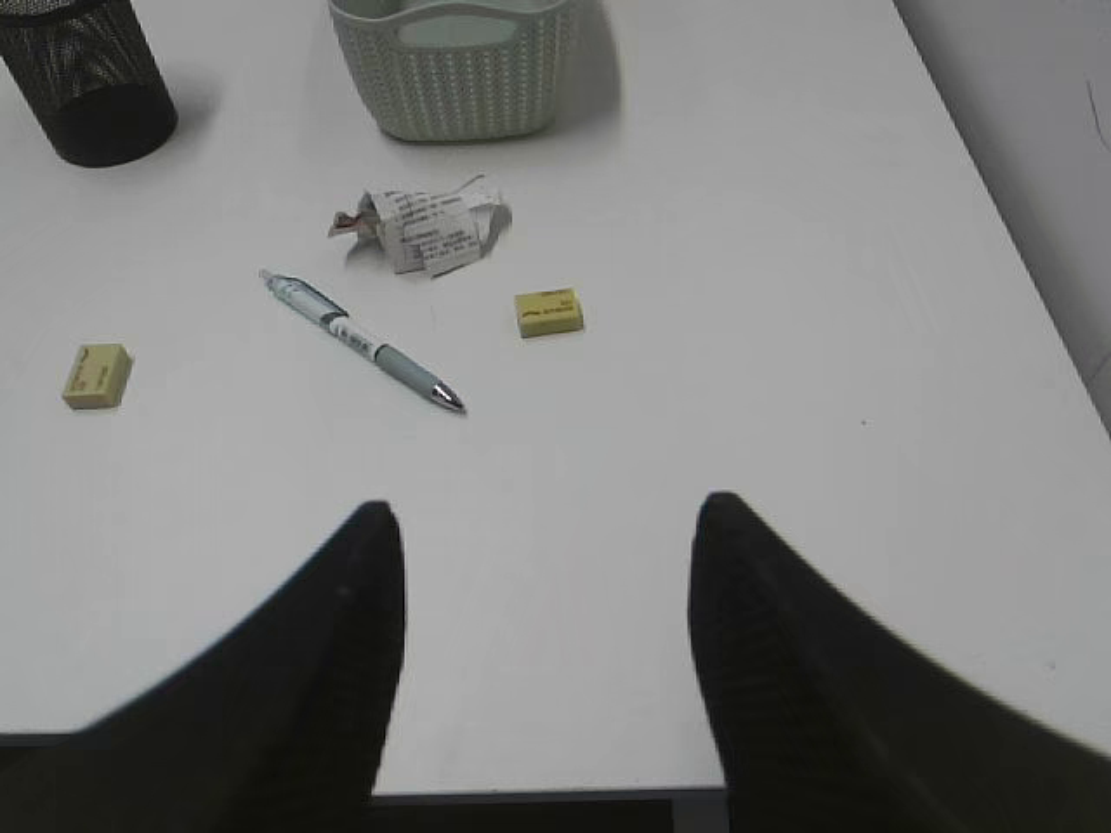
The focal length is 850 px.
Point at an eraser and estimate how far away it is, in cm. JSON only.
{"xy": [549, 314], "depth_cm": 43.8}
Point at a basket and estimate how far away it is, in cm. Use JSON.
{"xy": [462, 78], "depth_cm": 49.2}
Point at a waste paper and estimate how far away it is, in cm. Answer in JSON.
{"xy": [422, 228], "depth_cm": 45.5}
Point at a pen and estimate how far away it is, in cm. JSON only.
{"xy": [360, 339], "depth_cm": 43.3}
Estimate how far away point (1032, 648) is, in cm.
33.9
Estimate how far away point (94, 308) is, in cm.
46.1
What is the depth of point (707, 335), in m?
0.440
